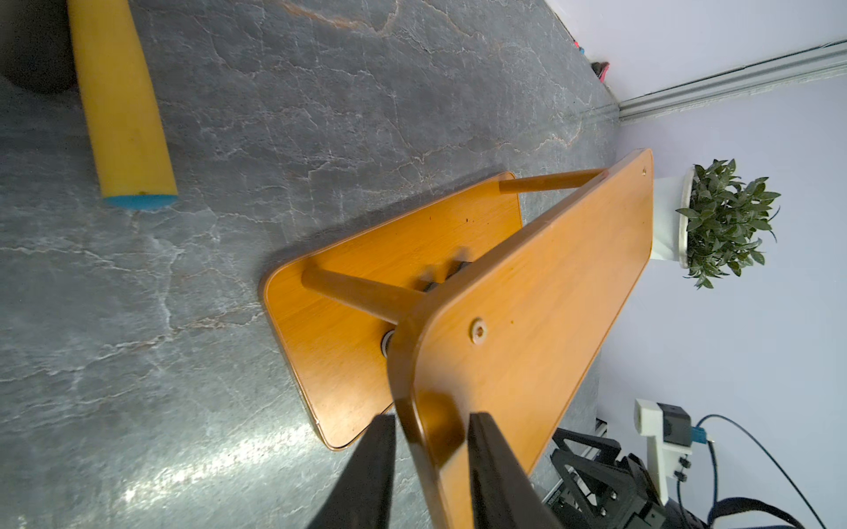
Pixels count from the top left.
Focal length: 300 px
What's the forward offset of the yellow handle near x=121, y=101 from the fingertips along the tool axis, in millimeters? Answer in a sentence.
Depth-wise, along the approach, the yellow handle near x=121, y=101 lies in front of the fingers by 75mm.
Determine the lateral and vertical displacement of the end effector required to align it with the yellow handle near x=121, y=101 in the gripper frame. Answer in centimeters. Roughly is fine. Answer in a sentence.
In the gripper frame, pointing the fingers straight at the yellow handle near x=121, y=101 calls for a shift of 13cm left and 9cm up.
